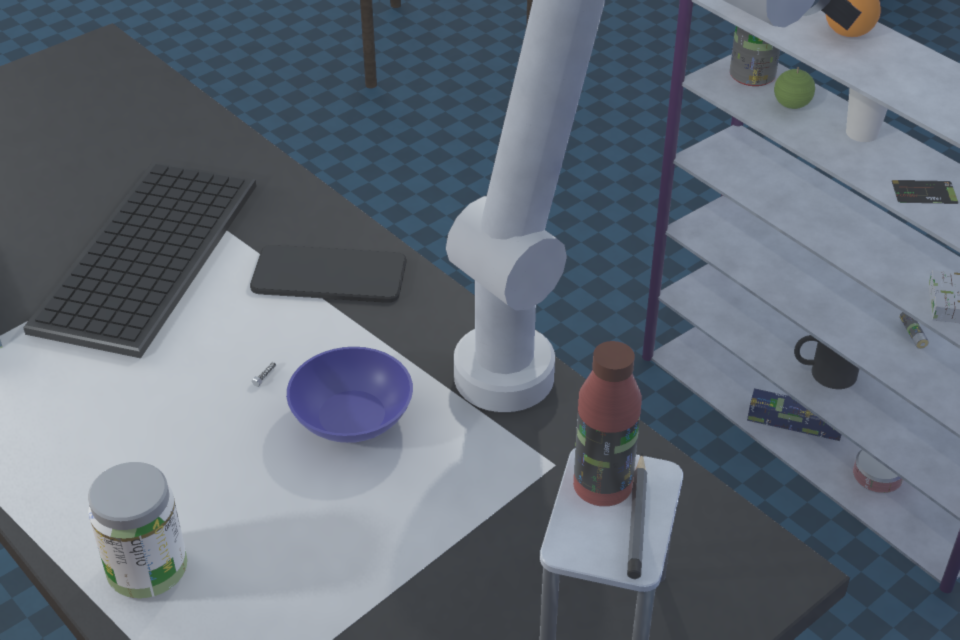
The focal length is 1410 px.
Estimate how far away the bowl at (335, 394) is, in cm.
134.2
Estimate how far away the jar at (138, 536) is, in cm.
122.2
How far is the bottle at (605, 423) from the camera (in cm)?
104.0
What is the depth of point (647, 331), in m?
2.60
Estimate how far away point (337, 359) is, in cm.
138.2
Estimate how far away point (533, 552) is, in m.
1.24
